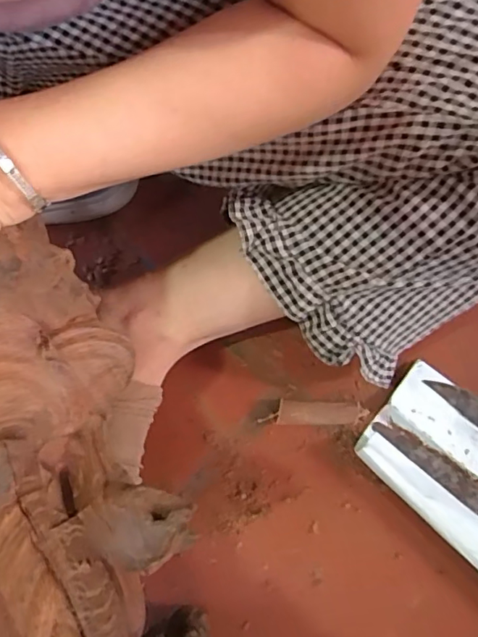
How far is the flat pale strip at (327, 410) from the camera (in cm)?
43.5
